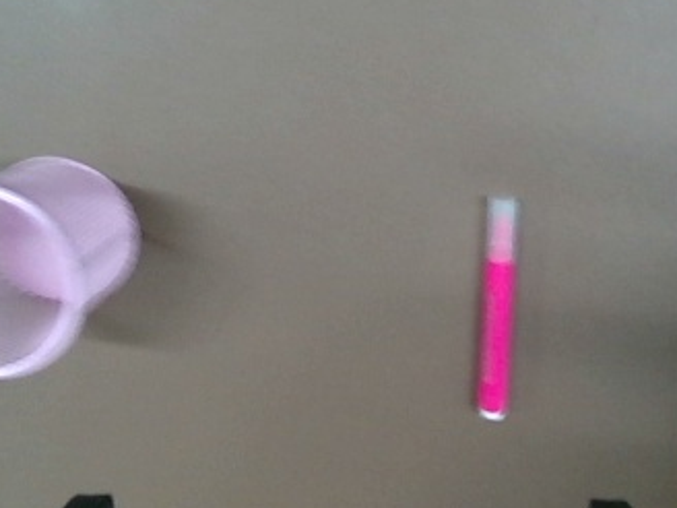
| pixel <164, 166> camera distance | 17.6 inches |
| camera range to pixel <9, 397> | 19.2 inches |
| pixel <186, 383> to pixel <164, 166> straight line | 5.1 inches |
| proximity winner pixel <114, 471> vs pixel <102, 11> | pixel <102, 11> |
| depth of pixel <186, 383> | 19.0 inches |
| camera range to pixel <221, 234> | 18.0 inches |
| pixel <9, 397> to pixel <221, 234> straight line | 6.4 inches |
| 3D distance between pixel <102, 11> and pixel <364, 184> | 6.5 inches |
